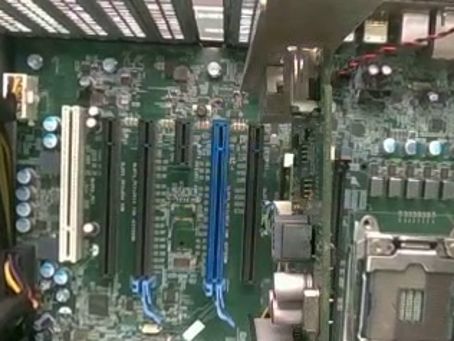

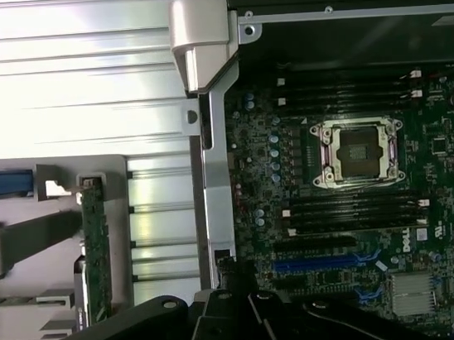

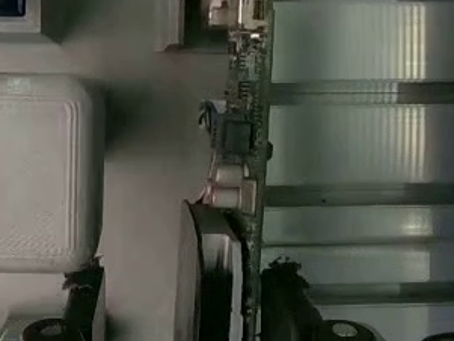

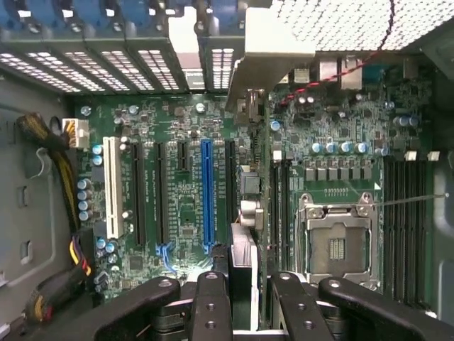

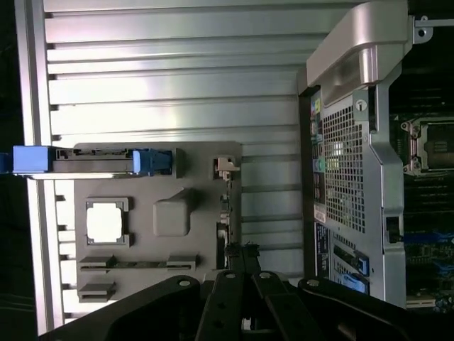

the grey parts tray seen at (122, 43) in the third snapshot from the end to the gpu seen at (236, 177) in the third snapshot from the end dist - 8.8 cm
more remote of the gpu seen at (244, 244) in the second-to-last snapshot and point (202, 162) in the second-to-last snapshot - Point (202, 162) in the second-to-last snapshot
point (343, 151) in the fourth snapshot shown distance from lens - 24.4 cm
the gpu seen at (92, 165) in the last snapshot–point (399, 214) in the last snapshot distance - 23.6 cm
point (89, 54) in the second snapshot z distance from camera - 36.2 cm
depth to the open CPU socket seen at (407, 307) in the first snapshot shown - 32.2 cm
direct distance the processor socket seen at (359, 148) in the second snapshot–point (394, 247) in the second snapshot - 11.7 cm
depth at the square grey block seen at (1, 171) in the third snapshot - 7.9 cm
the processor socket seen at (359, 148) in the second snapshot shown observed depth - 35.5 cm
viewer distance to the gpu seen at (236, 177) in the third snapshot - 15.4 cm
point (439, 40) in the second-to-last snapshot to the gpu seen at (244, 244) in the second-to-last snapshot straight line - 19.0 cm
